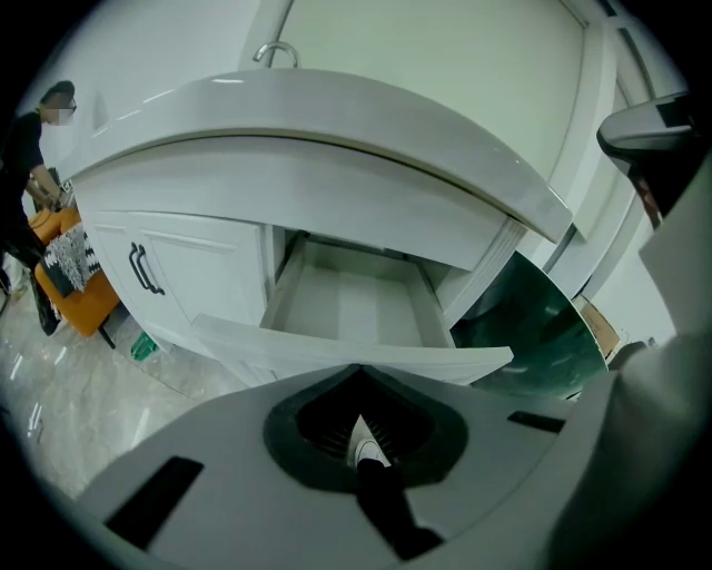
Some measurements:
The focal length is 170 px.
Query: Depth reading at the spot at pixel 376,317, in millimeters? A rough figure will do. Reply in plain English.
Result: It's roughly 278 mm from the lens.
Query: What distance separates the spot at pixel 256,317 from the camera, in millimeters? A rough figure will do. Reply in plain English.
Result: Around 281 mm.
Query: The spot at pixel 288,318 and the white drawer at 350,307: which is further from the camera? Reply in plain English.
Result: The white drawer at 350,307 is the more distant one.
Query: Quick one: depth of the spot at pixel 290,304, in millimeters? A rough figure will do. Reply in plain English.
Result: I'd say 249 mm.
Query: Seen from the camera, which is farther off, the spot at pixel 298,219 or the spot at pixel 305,238? Reply in plain English.
Result: My answer is the spot at pixel 305,238.
Query: Distance of the spot at pixel 397,224 from camera < 78 mm? Return a boolean.
Result: false
Query: Not the pixel distance, the real one: how far is the spot at pixel 256,317 from the white drawer at 350,307, in millimeters? A rough figure will do. Reply in plain English.
Result: I get 179 mm.
